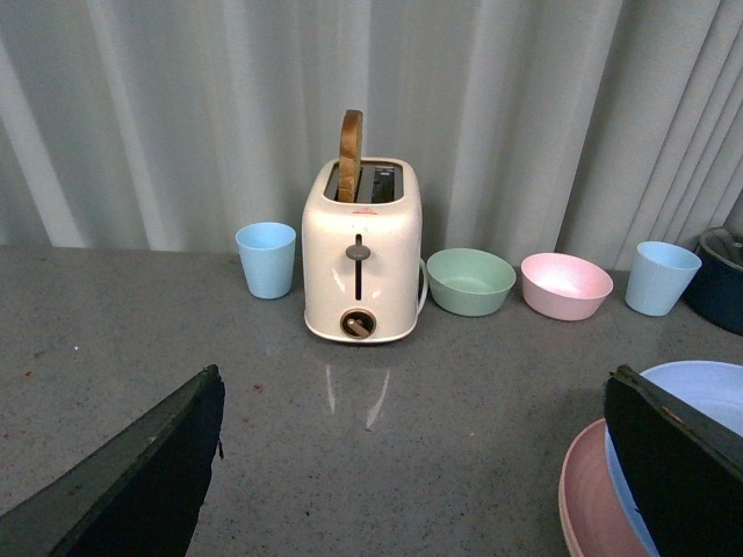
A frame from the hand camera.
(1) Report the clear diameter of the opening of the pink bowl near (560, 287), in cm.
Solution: 10.6
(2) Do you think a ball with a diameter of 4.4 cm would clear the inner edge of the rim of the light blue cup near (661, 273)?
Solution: Yes
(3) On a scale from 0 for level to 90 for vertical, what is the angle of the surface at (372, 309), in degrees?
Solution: 88
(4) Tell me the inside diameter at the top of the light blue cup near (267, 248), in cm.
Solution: 7.6
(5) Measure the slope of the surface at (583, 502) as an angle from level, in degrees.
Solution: 33
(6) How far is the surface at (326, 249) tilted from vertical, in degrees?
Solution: 2
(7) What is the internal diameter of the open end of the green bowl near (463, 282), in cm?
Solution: 11.7
